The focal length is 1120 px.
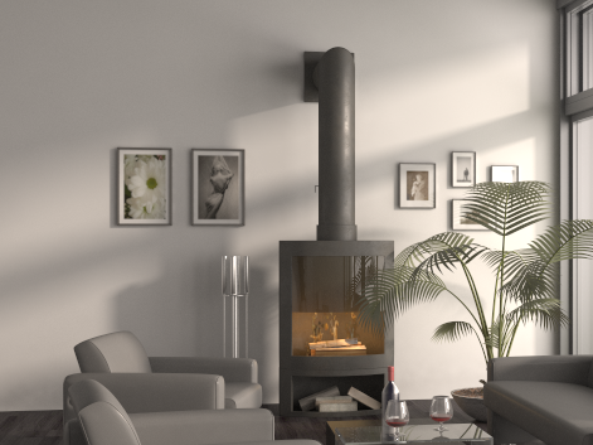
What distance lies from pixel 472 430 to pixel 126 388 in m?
1.86

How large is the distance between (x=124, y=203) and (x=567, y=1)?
3692 mm

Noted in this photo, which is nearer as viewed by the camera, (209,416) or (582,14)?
(209,416)

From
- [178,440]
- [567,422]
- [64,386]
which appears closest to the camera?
[178,440]

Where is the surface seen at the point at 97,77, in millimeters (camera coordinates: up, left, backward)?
(1065, 1451, -8467)

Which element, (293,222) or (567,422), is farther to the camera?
(293,222)

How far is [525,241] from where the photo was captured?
8.70m

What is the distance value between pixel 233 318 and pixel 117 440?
4.18 meters

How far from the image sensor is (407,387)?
28.3ft

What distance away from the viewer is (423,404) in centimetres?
837

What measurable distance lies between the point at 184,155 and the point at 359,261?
5.30 ft

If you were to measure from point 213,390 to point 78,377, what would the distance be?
72 cm

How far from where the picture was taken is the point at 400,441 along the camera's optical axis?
4976 millimetres

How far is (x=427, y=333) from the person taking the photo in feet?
28.3

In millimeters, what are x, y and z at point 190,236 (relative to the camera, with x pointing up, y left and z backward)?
(-105, 782, -8503)

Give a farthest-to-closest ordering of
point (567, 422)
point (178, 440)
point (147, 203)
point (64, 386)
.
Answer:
point (147, 203) > point (64, 386) > point (567, 422) > point (178, 440)

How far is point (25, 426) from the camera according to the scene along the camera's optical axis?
7686mm

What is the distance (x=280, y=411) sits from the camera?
7943 millimetres

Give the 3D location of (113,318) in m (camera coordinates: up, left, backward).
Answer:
(-0.71, 1.34, -8.45)

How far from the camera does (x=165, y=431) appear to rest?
4589 millimetres

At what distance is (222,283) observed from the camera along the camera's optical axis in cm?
814

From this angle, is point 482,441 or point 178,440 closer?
point 178,440

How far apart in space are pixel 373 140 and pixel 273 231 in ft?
3.40
